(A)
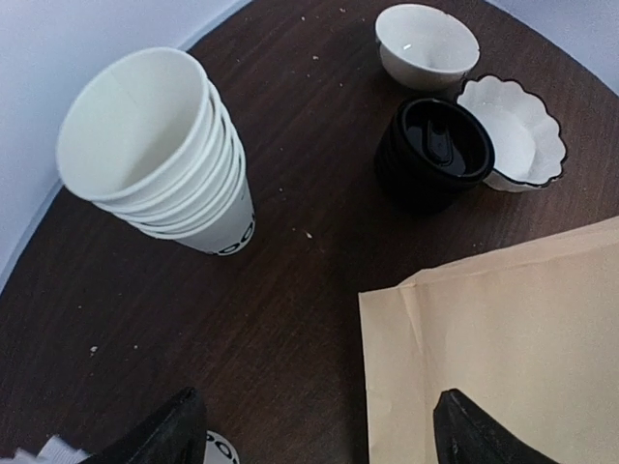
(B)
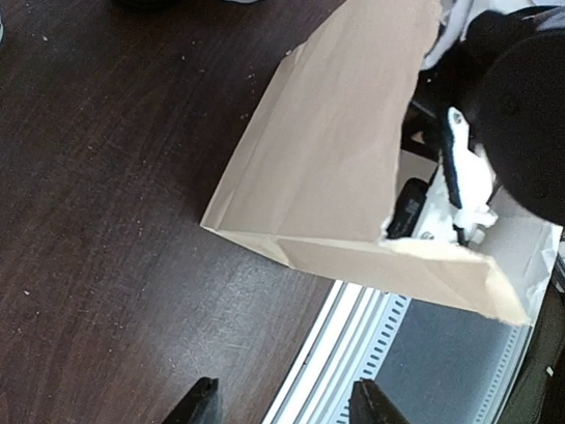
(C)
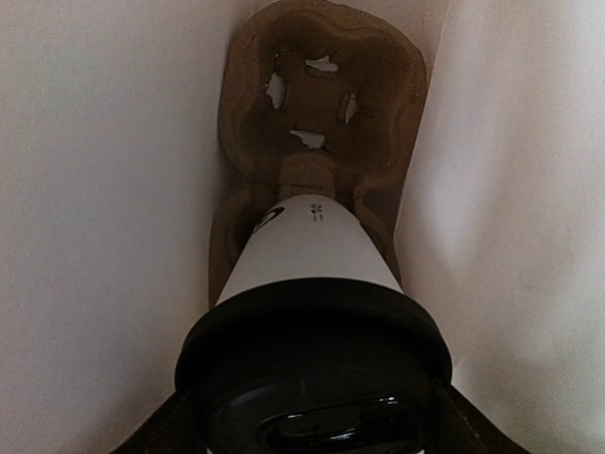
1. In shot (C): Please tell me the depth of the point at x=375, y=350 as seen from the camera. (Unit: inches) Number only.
3.0
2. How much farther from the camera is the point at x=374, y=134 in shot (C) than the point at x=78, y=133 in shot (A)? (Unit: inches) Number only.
2.4
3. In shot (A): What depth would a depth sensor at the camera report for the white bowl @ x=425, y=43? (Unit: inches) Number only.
12.9
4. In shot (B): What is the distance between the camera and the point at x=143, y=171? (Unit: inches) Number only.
12.4
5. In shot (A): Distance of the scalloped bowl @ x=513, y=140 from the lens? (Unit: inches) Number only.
12.3
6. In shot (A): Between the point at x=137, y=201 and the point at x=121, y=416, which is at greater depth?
point at x=121, y=416
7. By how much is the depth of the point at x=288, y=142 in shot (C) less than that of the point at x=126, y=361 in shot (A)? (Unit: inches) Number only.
2.1
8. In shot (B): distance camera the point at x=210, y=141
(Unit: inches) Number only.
13.5
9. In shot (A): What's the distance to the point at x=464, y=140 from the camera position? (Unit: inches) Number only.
10.0
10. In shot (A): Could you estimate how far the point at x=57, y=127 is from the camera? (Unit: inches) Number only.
11.4
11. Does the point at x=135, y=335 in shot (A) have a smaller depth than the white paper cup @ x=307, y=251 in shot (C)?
No.
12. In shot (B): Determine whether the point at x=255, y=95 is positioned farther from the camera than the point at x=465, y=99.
Yes.
